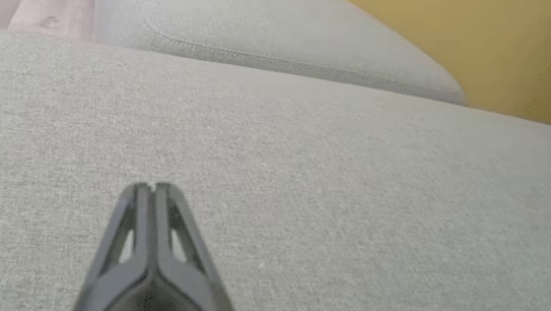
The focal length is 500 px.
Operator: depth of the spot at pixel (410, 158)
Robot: 40.2 cm
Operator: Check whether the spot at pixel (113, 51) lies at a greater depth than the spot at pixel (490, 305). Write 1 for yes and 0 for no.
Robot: 1
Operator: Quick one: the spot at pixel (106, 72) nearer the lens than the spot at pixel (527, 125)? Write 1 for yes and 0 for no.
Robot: 1
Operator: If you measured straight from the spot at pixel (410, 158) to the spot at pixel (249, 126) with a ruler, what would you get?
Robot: 12.6 cm
